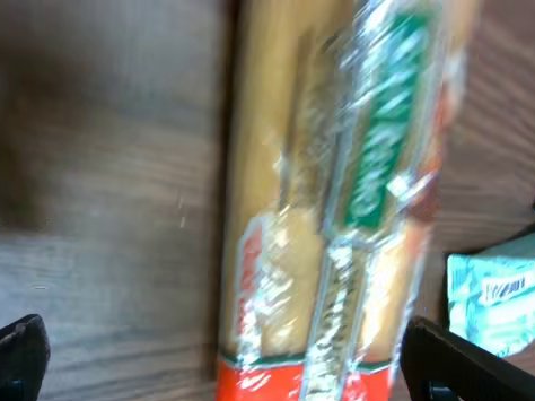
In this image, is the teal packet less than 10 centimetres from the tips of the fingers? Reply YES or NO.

NO

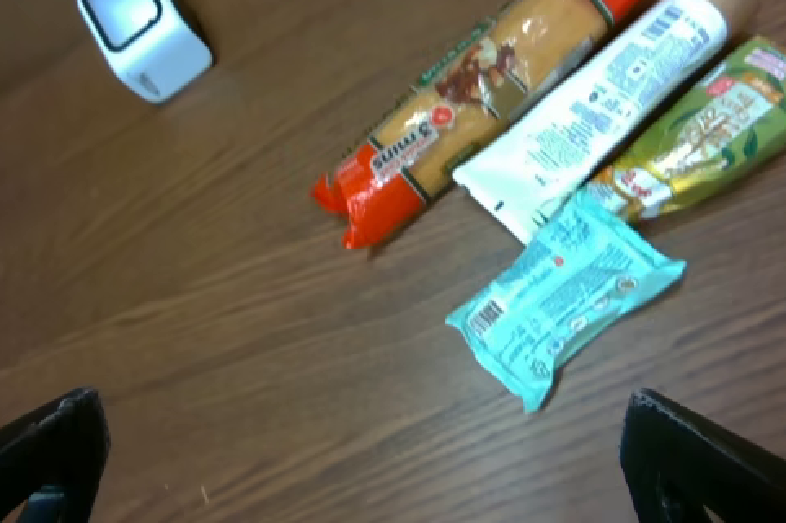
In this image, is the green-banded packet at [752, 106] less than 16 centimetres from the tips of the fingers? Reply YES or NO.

NO

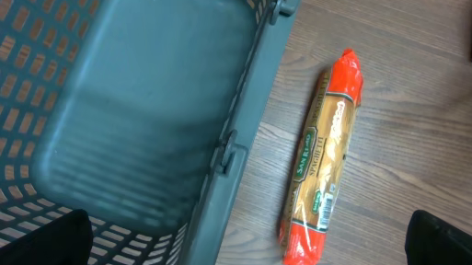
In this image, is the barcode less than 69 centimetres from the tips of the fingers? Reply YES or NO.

YES

